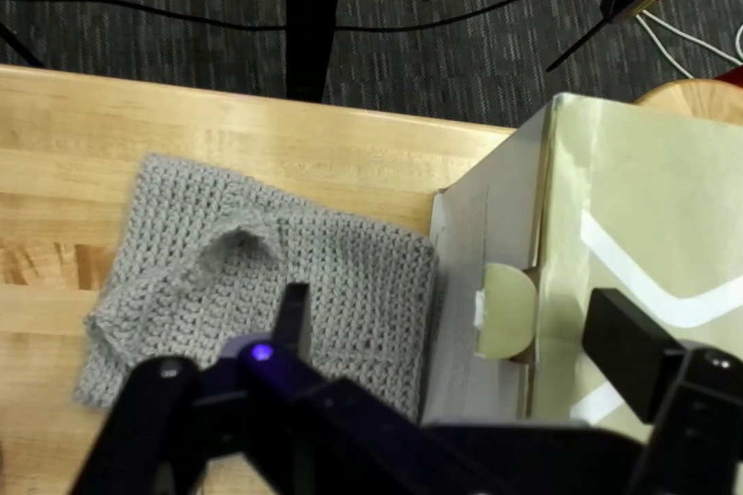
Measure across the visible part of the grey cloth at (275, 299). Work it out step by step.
Actual span ~ 18.0 cm
Edges: (107, 278), (425, 319)
Span in the image = sqrt((425 - 107)**2 + (319 - 278)**2) = 321 px
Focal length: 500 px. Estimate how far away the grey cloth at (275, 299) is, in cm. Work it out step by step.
Distance from the camera = focal length * actual span / span in the image = 500 * 18.0 / 321 = 28.0 cm
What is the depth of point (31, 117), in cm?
30.0
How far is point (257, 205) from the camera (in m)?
0.296
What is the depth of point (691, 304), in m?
0.167
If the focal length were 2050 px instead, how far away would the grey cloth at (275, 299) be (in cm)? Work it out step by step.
Distance from the camera = focal length * actual span / span in the image = 2050 * 18.0 / 321 = 115.0 cm
